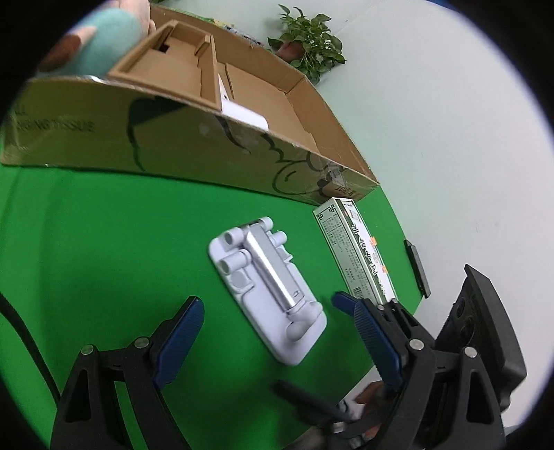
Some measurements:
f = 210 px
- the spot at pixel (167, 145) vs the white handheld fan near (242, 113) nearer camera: The spot at pixel (167, 145)
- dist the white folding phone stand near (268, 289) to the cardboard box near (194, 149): 11.5 cm
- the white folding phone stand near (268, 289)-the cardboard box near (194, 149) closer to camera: The cardboard box
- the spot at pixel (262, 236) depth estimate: 15.9 cm
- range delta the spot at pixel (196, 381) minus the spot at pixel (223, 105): -3.2 cm
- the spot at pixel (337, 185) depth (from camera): 24.3 cm
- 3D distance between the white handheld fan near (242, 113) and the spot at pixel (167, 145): 6.8 cm
